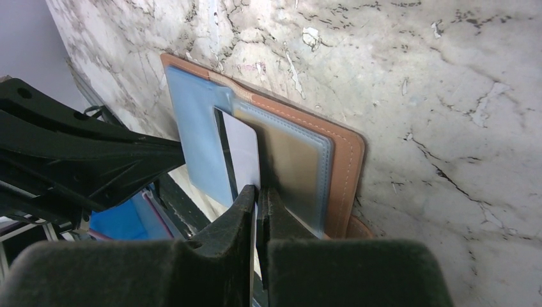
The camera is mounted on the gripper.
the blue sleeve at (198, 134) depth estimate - 7.4 in
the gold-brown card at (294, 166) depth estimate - 5.2 in
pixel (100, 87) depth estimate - 17.0 in
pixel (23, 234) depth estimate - 81.6 in
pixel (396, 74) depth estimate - 3.3 in
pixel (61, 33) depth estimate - 19.1 in
